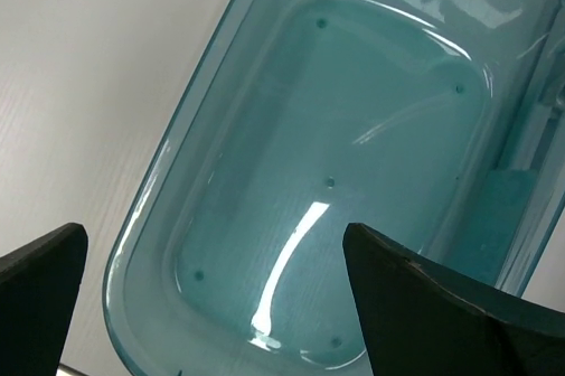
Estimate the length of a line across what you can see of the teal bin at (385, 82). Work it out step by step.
Actual span ~ 25.5 cm
Edges: (180, 102), (535, 266)
Span in pixels = sqrt((535 - 180)**2 + (266 - 102)**2) = 391 px
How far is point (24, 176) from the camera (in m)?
0.37
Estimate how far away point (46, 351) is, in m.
0.12
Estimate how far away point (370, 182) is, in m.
0.37
